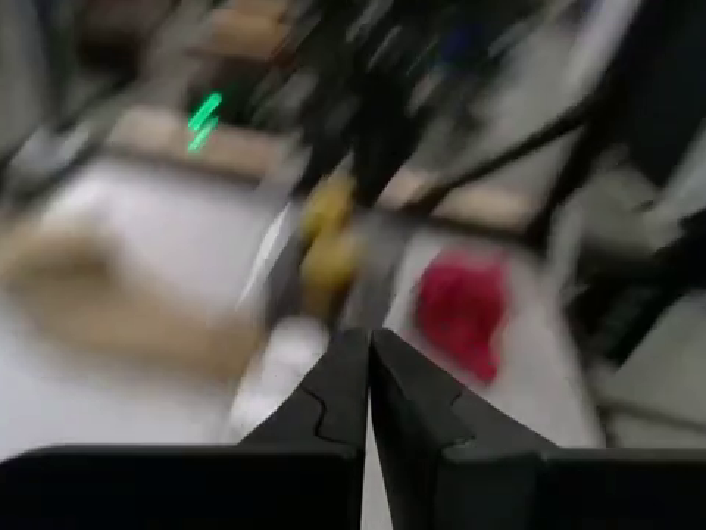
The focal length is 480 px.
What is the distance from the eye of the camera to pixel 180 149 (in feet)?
2.563

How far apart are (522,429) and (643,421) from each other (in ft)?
6.435

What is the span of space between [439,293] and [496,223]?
27.7 cm

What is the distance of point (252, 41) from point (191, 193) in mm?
1192

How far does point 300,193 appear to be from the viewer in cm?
75.8

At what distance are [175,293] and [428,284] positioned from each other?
0.291 metres

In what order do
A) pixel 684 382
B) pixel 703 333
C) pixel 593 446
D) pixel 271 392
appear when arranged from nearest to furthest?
pixel 271 392
pixel 593 446
pixel 684 382
pixel 703 333

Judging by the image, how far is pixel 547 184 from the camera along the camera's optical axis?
733 millimetres

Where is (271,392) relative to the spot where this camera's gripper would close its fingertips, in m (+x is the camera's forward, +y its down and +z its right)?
(0.213, 0.067, -0.060)

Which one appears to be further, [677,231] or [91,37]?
[91,37]

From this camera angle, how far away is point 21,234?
0.503 m

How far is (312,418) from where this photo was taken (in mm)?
64

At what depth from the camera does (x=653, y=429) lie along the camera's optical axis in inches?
65.38

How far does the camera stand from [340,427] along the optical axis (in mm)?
62

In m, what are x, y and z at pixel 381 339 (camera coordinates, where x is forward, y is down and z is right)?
(0.098, 0.015, 0.006)

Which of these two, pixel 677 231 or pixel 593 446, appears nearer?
pixel 593 446

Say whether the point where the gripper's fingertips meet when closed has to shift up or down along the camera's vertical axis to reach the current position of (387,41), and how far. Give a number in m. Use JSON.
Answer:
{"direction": "up", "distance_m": 0.181}

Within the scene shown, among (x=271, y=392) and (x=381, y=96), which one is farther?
(x=381, y=96)

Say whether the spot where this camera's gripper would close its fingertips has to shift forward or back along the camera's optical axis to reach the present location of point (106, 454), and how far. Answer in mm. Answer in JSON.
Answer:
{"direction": "back", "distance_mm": 76}

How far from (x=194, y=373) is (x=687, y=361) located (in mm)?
2190

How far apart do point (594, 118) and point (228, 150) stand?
0.559 metres

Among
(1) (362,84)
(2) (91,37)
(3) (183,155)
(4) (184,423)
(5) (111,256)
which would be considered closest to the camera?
(1) (362,84)

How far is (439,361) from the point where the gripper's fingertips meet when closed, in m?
0.446

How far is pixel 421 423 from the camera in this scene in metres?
0.065

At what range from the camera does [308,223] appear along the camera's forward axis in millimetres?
539

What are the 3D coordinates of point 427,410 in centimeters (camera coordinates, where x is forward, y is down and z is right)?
(6.8, 2.0, 1.0)

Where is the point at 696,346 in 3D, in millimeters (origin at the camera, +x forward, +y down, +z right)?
(2089, 348, 1457)
